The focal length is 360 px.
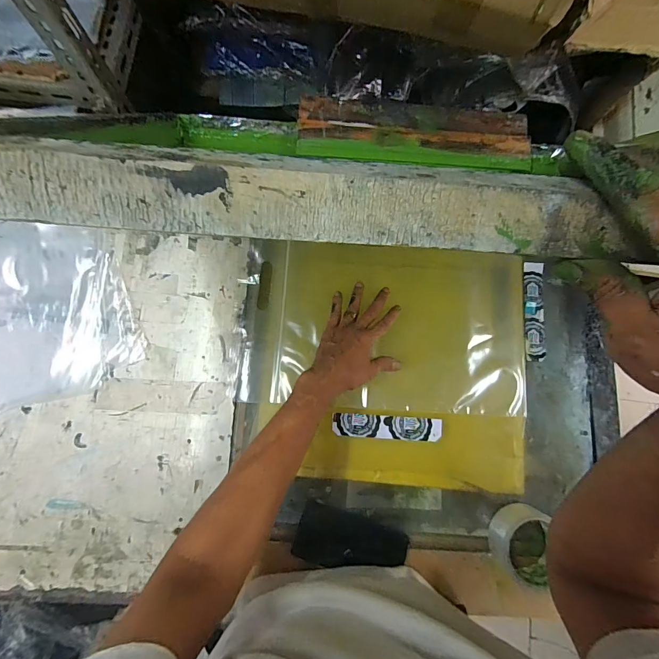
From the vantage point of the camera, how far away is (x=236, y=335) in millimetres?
554

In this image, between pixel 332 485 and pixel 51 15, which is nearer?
pixel 51 15

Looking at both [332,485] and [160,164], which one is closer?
[160,164]

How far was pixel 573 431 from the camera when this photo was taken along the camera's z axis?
523 millimetres

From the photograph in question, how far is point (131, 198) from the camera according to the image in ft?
0.59

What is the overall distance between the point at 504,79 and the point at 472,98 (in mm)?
57

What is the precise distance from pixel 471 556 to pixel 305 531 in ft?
0.76

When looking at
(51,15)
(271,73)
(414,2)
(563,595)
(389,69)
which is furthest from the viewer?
(271,73)

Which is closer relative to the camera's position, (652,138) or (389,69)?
(652,138)

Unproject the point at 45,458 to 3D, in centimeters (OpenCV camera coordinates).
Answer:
(-39.0, 17.7, 52.1)

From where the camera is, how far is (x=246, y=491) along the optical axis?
1.234ft

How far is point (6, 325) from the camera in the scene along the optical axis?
550 mm

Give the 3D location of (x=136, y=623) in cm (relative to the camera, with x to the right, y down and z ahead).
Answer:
(-15.1, 23.2, 29.7)

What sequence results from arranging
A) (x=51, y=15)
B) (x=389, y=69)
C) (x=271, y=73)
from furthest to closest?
(x=271, y=73), (x=389, y=69), (x=51, y=15)

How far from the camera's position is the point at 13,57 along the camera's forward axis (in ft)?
1.87

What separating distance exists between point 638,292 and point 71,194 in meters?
0.28

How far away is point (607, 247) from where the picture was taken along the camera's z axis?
0.18 metres

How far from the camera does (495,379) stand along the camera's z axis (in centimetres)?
52.3

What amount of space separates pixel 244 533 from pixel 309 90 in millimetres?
825

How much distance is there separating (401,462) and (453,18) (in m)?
0.60

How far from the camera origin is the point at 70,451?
0.52 meters

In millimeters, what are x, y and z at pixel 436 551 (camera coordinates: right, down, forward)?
(148, 306, 497)

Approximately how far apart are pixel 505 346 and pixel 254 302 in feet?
1.31
